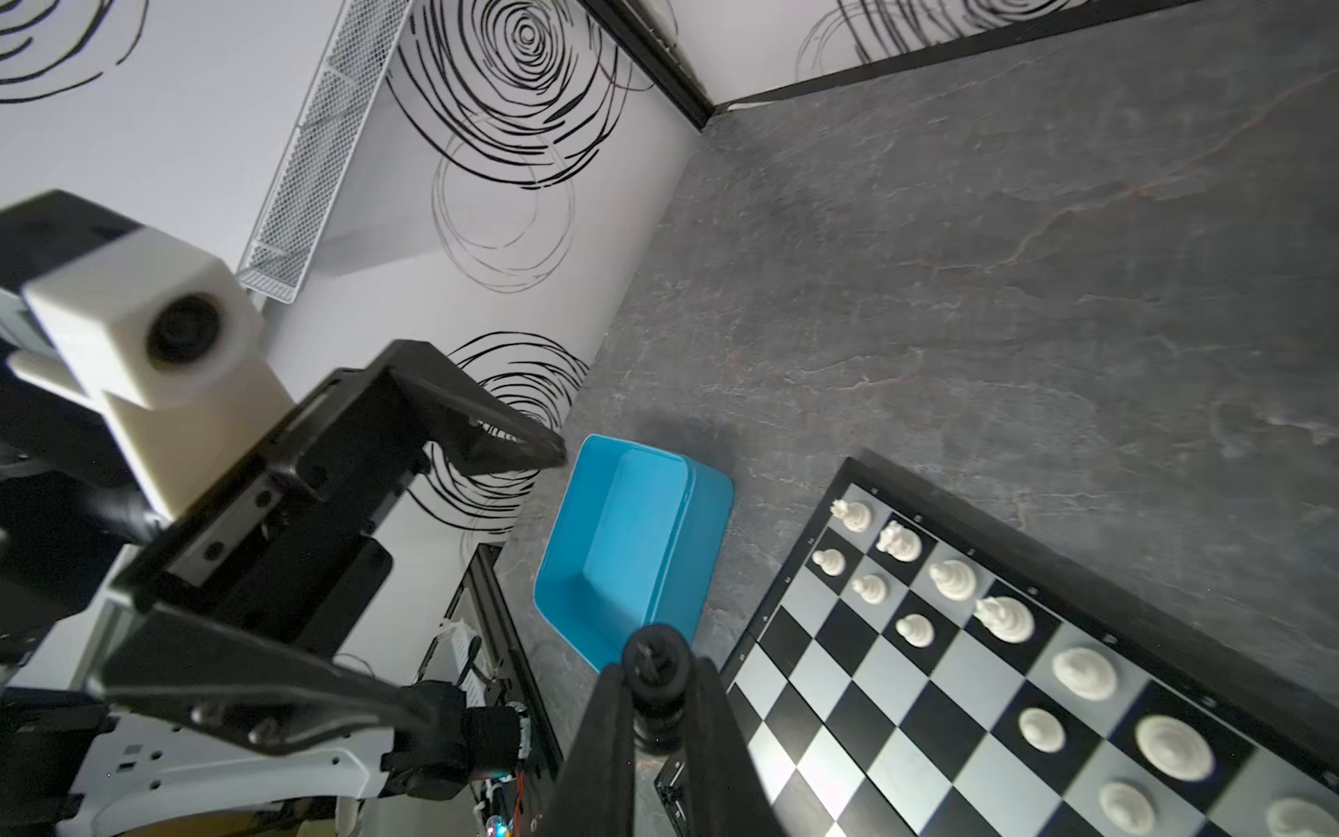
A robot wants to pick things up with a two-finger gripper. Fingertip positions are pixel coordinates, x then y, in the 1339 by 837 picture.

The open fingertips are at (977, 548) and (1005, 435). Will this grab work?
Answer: No

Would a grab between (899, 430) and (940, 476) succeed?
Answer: No

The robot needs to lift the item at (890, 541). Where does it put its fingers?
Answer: [[884, 517], [928, 573]]

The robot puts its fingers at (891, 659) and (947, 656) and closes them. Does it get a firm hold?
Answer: No

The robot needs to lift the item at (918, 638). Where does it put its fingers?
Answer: [[888, 622], [941, 636]]

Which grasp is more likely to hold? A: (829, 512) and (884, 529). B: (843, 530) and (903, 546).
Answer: A

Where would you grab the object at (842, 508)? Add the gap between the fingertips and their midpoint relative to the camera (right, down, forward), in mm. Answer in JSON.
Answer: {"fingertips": [[826, 508], [888, 527]], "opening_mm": 43, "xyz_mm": [133, 63, 308]}

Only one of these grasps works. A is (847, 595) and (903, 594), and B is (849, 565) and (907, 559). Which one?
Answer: A

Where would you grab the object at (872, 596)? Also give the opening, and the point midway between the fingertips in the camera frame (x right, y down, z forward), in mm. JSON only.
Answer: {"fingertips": [[845, 589], [904, 589]], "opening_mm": 37, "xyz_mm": [134, 100, 288]}

